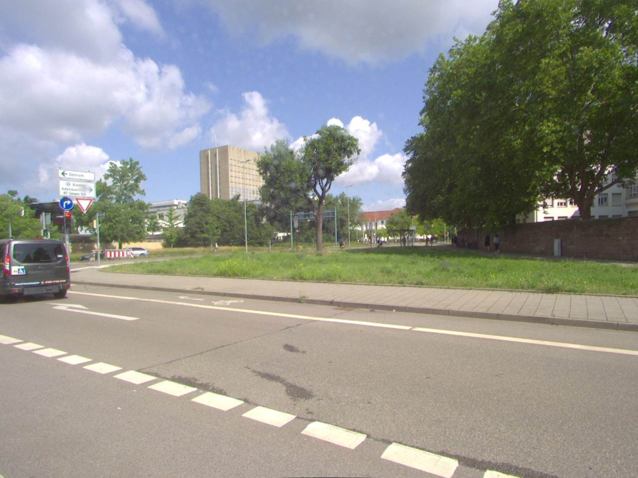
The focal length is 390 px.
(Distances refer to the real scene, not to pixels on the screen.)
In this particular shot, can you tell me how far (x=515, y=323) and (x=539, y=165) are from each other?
1733 cm

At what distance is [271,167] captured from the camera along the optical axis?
1291 inches

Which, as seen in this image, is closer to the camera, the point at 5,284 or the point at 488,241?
the point at 5,284

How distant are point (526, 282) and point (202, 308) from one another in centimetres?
876

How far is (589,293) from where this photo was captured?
960 centimetres

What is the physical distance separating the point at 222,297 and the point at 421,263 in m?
13.2

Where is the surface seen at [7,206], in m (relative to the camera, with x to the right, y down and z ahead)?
(-37.70, -3.82, 48.17)

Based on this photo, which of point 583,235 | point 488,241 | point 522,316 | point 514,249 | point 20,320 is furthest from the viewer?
point 488,241

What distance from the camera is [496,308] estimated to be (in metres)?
8.45

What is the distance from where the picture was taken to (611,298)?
9.14 m

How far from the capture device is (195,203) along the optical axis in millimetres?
78765

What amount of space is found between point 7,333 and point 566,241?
28551mm

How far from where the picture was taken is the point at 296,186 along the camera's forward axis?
32.3 metres

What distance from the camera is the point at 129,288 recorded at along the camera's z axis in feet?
48.4

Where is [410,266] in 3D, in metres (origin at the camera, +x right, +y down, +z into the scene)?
(4.45, 1.30, 18.98)

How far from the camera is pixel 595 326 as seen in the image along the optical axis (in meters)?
7.06

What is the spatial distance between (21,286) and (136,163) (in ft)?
190

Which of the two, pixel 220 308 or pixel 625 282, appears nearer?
pixel 220 308

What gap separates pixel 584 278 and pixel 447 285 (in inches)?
165

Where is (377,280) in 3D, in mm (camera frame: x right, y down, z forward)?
(1944, 1329, 13037)

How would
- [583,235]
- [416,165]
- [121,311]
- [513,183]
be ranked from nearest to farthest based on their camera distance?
1. [121,311]
2. [583,235]
3. [513,183]
4. [416,165]

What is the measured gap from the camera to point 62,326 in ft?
25.1
